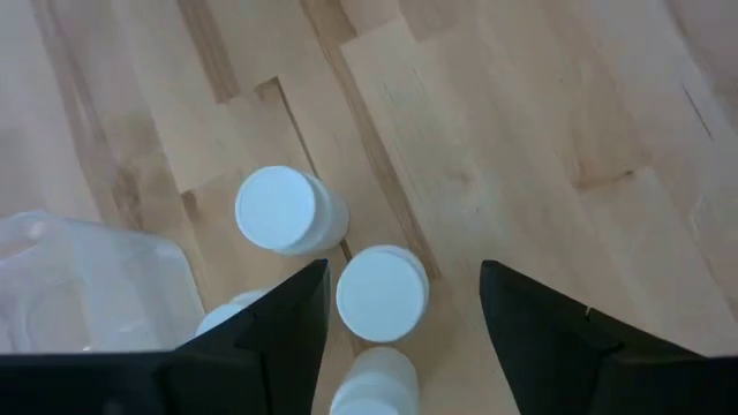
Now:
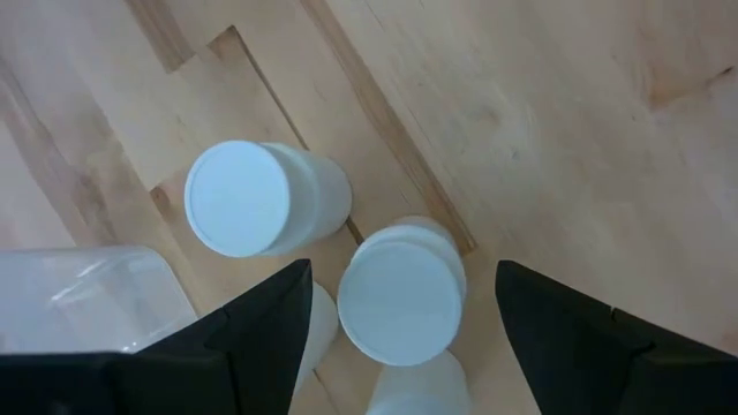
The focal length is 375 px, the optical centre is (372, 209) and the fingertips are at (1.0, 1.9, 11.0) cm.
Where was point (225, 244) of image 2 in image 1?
[260, 237]
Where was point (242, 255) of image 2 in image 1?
[272, 247]
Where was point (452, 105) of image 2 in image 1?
[436, 165]
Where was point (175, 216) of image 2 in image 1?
[200, 217]
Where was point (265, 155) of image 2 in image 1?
[303, 179]
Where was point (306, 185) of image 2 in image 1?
[324, 205]
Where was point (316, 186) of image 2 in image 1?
[330, 208]
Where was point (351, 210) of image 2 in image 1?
[346, 232]
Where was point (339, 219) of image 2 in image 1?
[338, 237]
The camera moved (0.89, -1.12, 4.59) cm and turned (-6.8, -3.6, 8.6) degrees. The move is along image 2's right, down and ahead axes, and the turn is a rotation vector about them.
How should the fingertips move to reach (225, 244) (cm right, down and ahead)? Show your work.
In image 1: (260, 237)
Lens distortion: small
Without the rotation = (260, 237) rotated by (6.8, 3.6, -8.6) degrees = (288, 207)
Shift in x = 288 - 225 = 63 px
Pixels from centre = 288 - 372 = -84 px
Depth = (focal length * move right - pixels from centre * move ahead) / shift = (375 * 0.89 - (-84) * 4.59) / 63 = (333.75 - (-385.56)) / 63 = 719.31 / 63 = 11.4 cm
Right of the camera = (x - centre x) * depth / focal length = (225 - 372) * 11.4 / 375 = -4.5 cm
Down from the camera = (y - centre y) * depth / focal length = (244 - 209) * 11.4 / 375 = 1.1 cm
Offset = (right, down, depth) - fingertips = (-4.5, 1.1, 11.4) - (1.0, 1.9, 11.0) = (-5.5, -0.8, 0.4) cm
If I closed now, would that point be between the fingertips? no
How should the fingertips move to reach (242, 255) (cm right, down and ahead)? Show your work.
In image 1: (272, 247)
Lens distortion: small
Without the rotation = (272, 247) rotated by (6.8, 3.6, -8.6) degrees = (301, 215)
Shift in x = 301 - 242 = 59 px
Pixels from centre = 301 - 372 = -71 px
Depth = (focal length * move right - pixels from centre * move ahead) / shift = (375 * 0.89 - (-71) * 4.59) / 59 = (333.75 - (-325.89)) / 59 = 659.64 / 59 = 11.2 cm
Right of the camera = (x - centre x) * depth / focal length = (242 - 372) * 11.2 / 375 = -3.9 cm
Down from the camera = (y - centre y) * depth / focal length = (255 - 209) * 11.2 / 375 = 1.4 cm
Offset = (right, down, depth) - fingertips = (-3.9, 1.4, 11.2) - (1.0, 1.9, 11.0) = (-4.9, -0.5, 0.2) cm
If I closed now, would that point be between the fingertips? maybe
